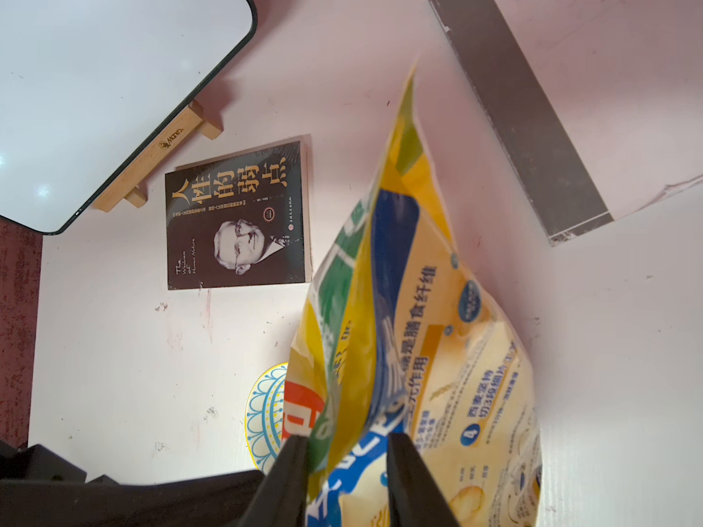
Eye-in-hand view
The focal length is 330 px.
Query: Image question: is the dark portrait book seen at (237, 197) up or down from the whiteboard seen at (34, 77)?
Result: down
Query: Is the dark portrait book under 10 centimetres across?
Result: no
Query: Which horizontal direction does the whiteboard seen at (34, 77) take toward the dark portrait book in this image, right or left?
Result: right
